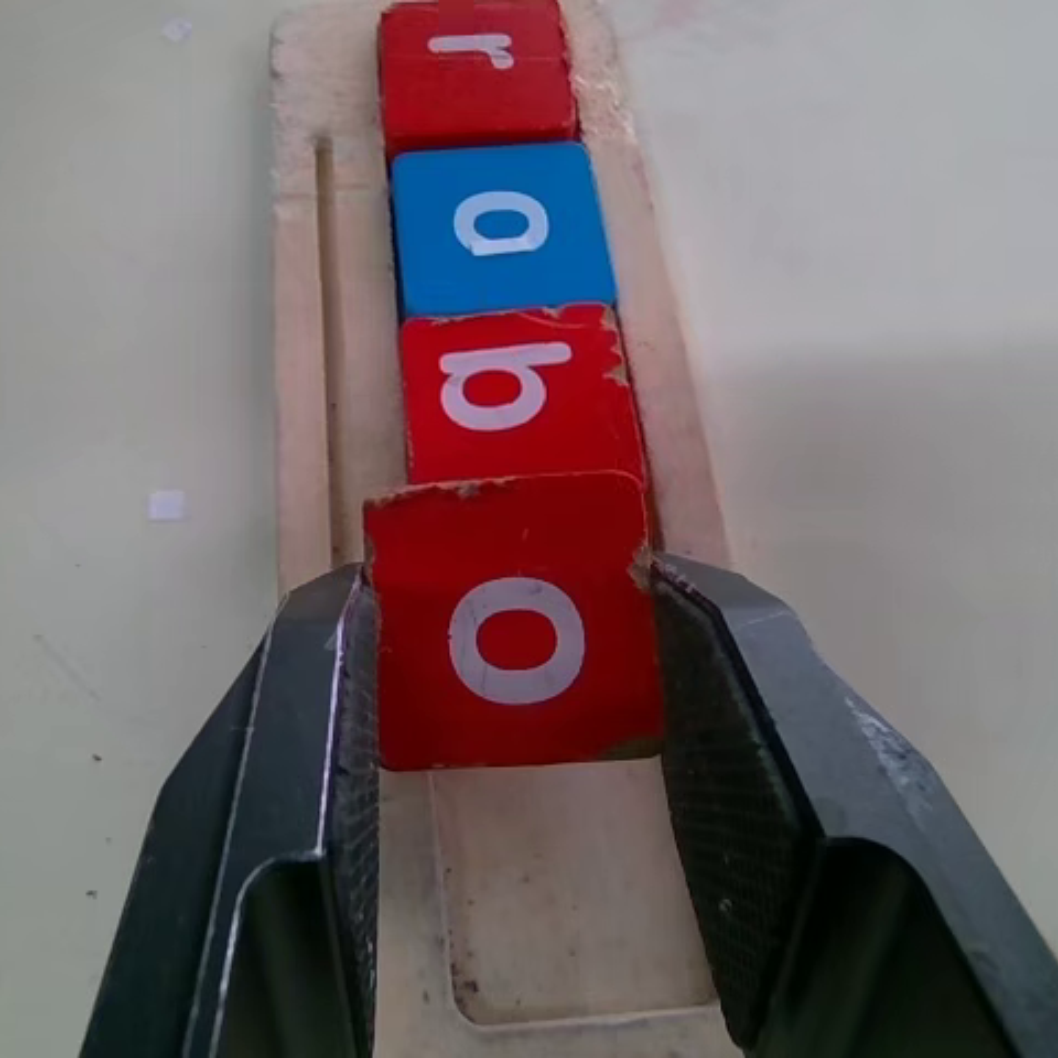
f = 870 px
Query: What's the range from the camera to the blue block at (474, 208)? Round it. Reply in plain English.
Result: I'd estimate 0.13 metres.
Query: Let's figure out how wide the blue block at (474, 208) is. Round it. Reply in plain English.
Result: It measures about 0.03 metres.
